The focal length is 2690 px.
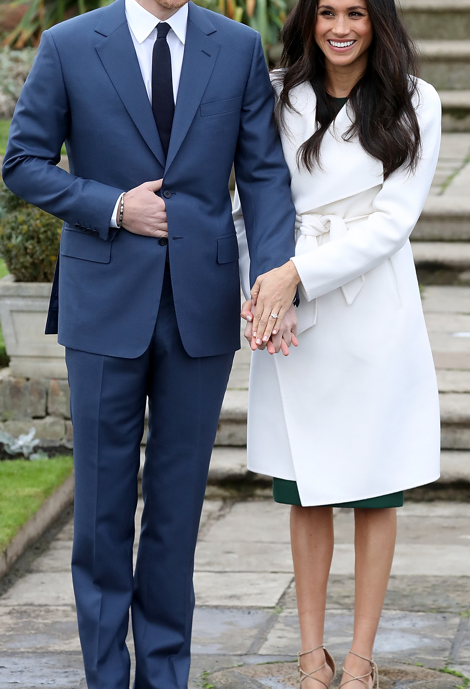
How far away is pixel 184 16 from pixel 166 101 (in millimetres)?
211

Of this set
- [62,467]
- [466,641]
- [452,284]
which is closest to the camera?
[466,641]

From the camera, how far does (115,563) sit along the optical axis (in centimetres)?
632

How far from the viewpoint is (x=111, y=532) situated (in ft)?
20.7

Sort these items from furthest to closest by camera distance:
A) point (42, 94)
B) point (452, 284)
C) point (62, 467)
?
point (452, 284)
point (62, 467)
point (42, 94)

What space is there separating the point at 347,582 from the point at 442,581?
0.30 meters

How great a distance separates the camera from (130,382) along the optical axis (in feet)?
20.2

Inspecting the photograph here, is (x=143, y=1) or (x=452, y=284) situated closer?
(x=143, y=1)

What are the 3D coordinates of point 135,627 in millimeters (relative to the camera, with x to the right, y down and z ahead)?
(-239, 680, 6471)

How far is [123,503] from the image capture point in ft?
20.8

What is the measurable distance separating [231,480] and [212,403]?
152 inches

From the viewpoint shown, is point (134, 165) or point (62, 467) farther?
point (62, 467)

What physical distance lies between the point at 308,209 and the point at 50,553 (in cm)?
306

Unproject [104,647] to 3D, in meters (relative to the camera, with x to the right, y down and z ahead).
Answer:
(-0.30, 0.71, 6.26)

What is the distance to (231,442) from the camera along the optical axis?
10600mm

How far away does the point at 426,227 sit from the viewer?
1398 centimetres

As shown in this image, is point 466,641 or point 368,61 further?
point 466,641

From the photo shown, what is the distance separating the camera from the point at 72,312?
6187 millimetres

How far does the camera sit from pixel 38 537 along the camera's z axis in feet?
30.6

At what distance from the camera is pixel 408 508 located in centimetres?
984

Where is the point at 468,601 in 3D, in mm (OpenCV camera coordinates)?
(698, 769, 8058)

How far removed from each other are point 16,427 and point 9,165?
182 inches

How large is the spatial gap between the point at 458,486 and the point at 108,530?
384cm
